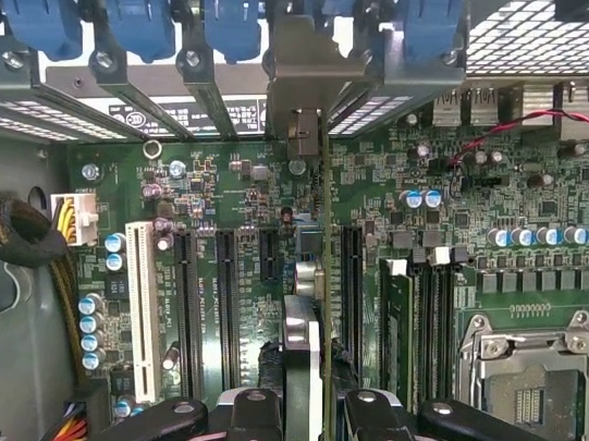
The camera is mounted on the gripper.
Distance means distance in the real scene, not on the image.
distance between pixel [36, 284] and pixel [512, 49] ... 20.9 centimeters
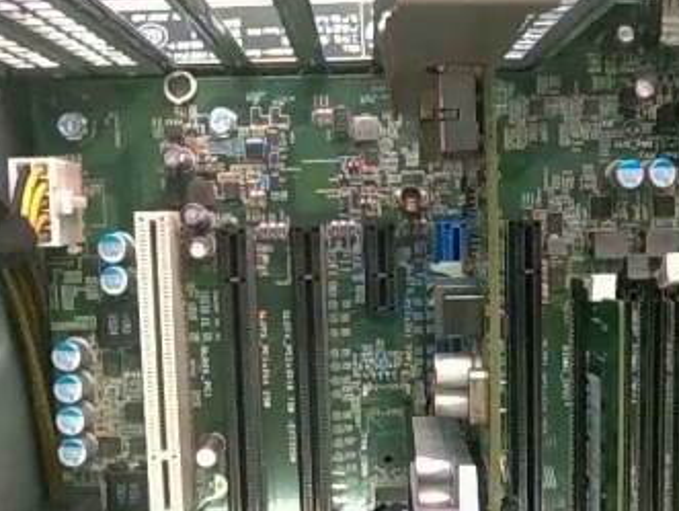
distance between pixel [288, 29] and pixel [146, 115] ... 6.4 centimeters
